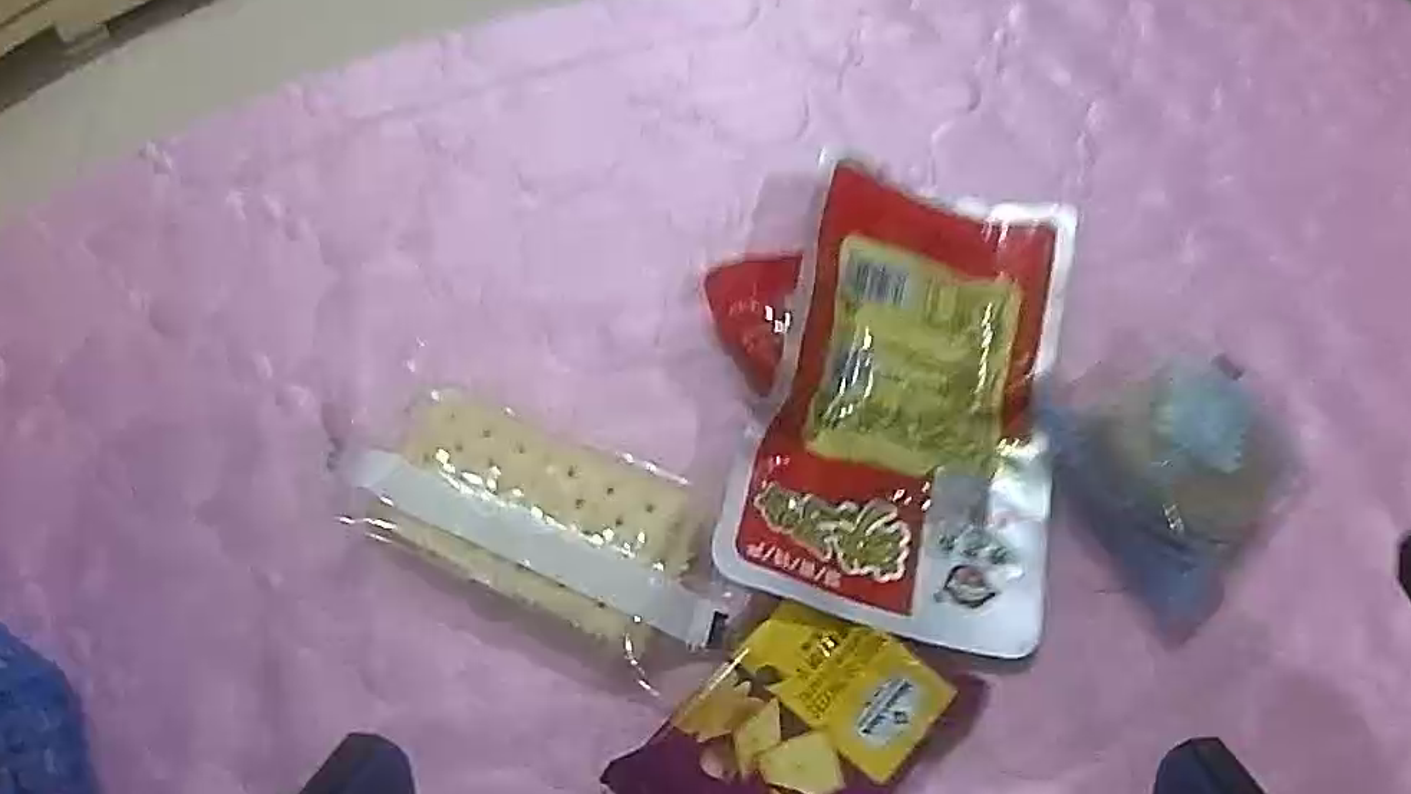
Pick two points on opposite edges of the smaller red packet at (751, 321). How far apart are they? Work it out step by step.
Actual size ≈ 2.4 cm
Edges: (708, 315), (793, 328)
Size in the image = √((793 − 708)² + (328 − 315)²) = 86 px
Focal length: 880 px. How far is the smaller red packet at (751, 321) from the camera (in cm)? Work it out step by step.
Distance = focal length × actual size ÷ size in the image = 880 × 2.4 ÷ 86 = 24.6 cm
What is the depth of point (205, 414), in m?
0.229
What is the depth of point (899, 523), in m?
0.217
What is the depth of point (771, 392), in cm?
22.5
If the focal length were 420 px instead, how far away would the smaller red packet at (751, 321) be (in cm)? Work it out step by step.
Distance = focal length × actual size ÷ size in the image = 420 × 2.4 ÷ 86 = 11.7 cm
